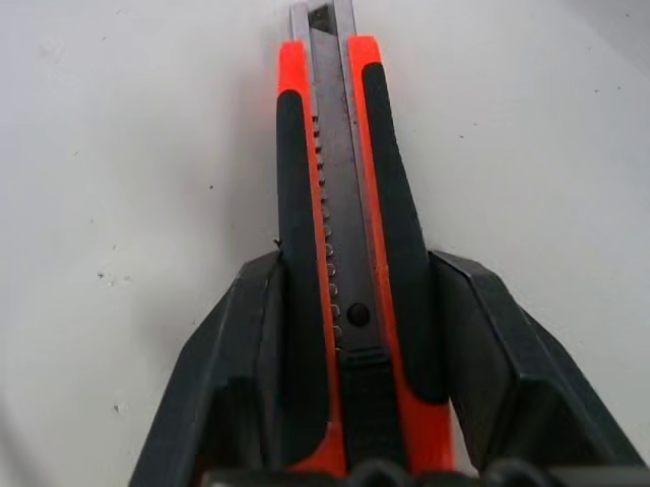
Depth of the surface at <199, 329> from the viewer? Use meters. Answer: In camera coordinates, the surface at <199, 329> has a depth of 0.070 m.
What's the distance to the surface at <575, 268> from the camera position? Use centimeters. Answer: From where the picture was taken, the surface at <575, 268> is about 9.7 cm away.
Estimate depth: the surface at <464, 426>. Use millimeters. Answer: From where the picture was taken, the surface at <464, 426> is about 73 mm away.
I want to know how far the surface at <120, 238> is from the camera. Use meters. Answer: Along the camera's viewing axis, the surface at <120, 238> is 0.103 m out.
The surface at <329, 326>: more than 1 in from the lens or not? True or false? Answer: true
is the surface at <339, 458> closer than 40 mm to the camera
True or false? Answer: false
